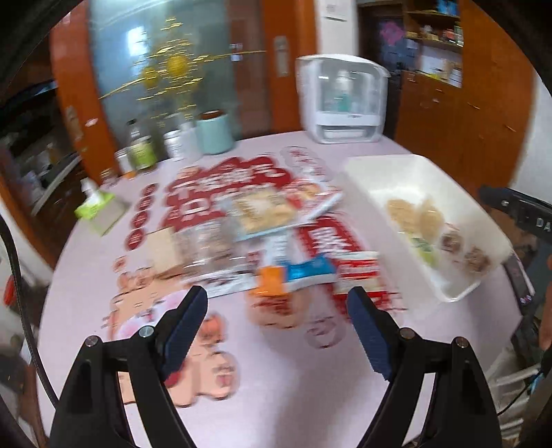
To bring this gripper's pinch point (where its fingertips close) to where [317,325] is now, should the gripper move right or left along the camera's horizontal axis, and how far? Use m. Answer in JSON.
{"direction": "right", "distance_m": 0.056}

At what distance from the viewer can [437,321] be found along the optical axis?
227 mm

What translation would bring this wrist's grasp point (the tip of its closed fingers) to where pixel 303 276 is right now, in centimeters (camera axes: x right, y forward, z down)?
(4.0, 15.4, 2.4)

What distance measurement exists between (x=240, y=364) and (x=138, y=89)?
2.674ft

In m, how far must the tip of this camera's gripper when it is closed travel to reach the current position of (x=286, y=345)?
0.15

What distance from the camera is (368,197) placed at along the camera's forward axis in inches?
11.57

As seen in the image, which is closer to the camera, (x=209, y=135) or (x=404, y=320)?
(x=404, y=320)

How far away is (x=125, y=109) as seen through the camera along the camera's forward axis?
0.51 metres

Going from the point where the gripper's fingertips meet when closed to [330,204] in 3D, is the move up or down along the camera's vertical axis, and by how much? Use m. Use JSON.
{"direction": "up", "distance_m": 0.086}

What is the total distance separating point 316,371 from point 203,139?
659mm

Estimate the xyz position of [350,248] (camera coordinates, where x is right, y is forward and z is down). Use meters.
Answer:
(0.126, 0.339, 0.025)

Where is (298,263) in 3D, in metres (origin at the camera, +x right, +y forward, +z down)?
(0.037, 0.326, 0.046)

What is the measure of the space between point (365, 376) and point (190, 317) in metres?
0.23

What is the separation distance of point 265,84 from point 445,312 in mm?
807

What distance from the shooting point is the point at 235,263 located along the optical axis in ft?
0.99

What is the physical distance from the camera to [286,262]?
30.7 cm

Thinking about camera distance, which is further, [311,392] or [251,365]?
[251,365]

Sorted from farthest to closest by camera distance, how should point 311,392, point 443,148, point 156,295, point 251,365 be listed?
1. point 443,148
2. point 156,295
3. point 251,365
4. point 311,392

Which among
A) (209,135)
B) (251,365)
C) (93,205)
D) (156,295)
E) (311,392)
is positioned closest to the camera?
(311,392)

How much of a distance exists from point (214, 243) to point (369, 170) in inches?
13.29

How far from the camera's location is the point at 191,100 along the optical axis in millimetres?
582

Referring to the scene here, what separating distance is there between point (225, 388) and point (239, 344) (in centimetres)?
6.4

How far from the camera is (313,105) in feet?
1.76

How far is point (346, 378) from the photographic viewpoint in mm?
201

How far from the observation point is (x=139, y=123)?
569mm

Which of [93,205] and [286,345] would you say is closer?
[286,345]

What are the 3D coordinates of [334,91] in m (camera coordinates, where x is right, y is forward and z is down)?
(0.184, 0.524, -0.436)
